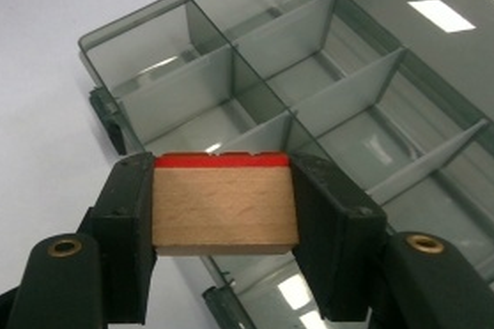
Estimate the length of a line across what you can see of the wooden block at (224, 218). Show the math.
Actual size ≈ 2.4 cm
Edge pixels: (223, 155), (226, 252)
Size in pixels = √((226 − 223)² + (252 − 155)²) = 97 px
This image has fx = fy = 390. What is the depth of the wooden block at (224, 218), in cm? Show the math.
Depth = focal length × actual size / size in pixels = 390 × 2.4 / 97 = 9.6 cm
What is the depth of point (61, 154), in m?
0.221
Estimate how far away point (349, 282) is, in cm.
7.7
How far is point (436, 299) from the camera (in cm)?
5.7
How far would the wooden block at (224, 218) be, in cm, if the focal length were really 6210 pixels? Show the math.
Depth = focal length × actual size / size in pixels = 6210 × 2.4 / 97 = 153.6 cm
